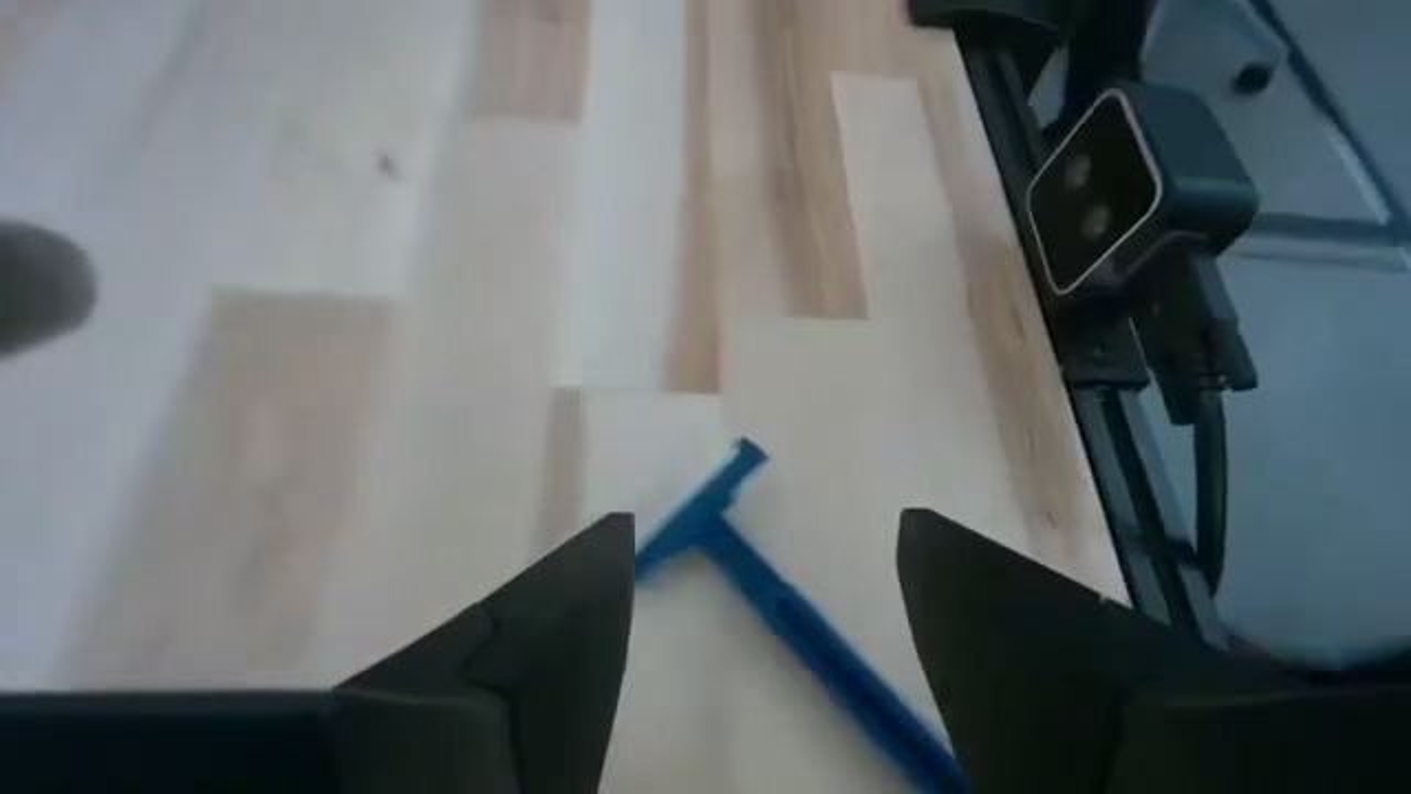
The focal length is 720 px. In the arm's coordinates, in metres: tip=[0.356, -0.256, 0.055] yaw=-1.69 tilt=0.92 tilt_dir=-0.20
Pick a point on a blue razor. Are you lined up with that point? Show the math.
Blue razor: pixel (759, 594)
Where the gripper would land if it went straight down: (723, 645)
Gap right in the image ≈ 0.008 m
Gap up in the image ≈ 0.010 m
Image right, in the arm's axes = (cos(yaw), sin(yaw)) = (cos(-1.69), sin(-1.69)) = (-0.119, -0.993)
Image up, in the arm's axes = (-sin(yaw), cos(yaw)) = (0.993, -0.119)
Move = gap right × image right + gap up × image up = 0.008 × (-0.119, -0.993) + 0.010 × (0.993, -0.119) = (0.009, -0.009) m
New position = tip + move = (0.356, -0.256) + (0.009, -0.009) = (0.365, -0.265) m
Length of the move = √(0.009² + (-0.009)²) = 0.013 m
Lined up (within 0.02 m)? 0.013 < 0.02, so yes
